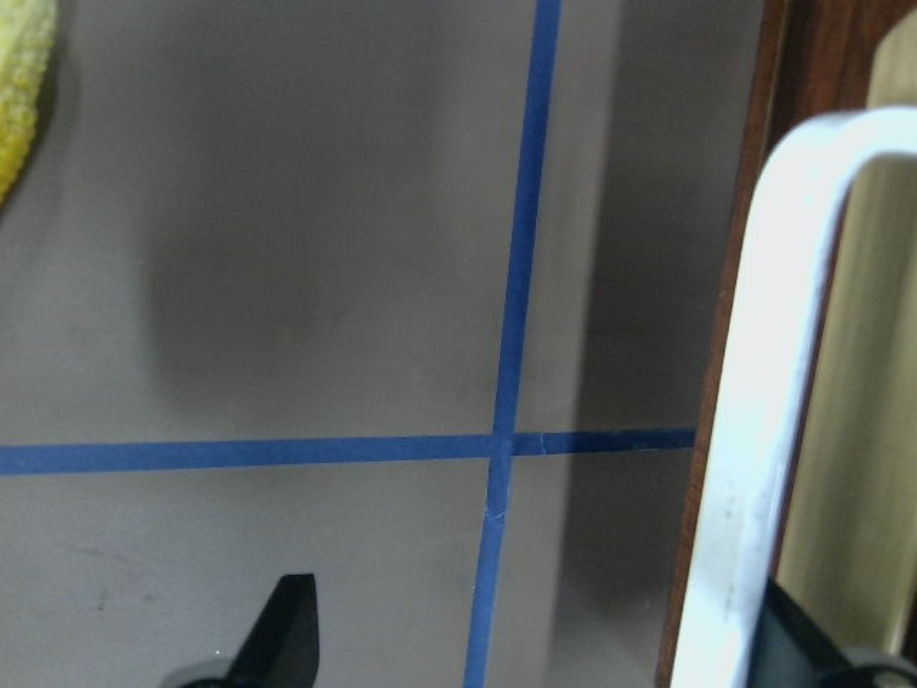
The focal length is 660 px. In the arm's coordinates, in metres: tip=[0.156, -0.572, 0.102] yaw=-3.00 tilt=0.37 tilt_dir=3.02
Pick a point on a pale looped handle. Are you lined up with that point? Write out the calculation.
Pale looped handle: at (760, 359)
Going straight down, the gripper lands at: (397, 440)
Gap right in the picture ≈ 0.028 m
Gap up in the picture ≈ 0.062 m
Picture right, in the arm's axes = (cos(yaw), sin(yaw)) = (cos(-3.00), sin(-3.00)) = (-0.990, -0.141)
Picture up, in the arm's axes = (-sin(yaw), cos(yaw)) = (0.141, -0.990)
Move = gap right × picture right + gap up × picture up = 0.028 × (-0.990, -0.141) + 0.062 × (0.141, -0.990) = (-0.019, -0.065) m
New position = tip + move = (0.156, -0.572) + (-0.019, -0.065) = (0.137, -0.637) m
Length of the move = √((-0.019)² + (-0.065)²) = 0.068 m
Lined up (within 0.02 m)? 0.068 ≥ 0.02, so no
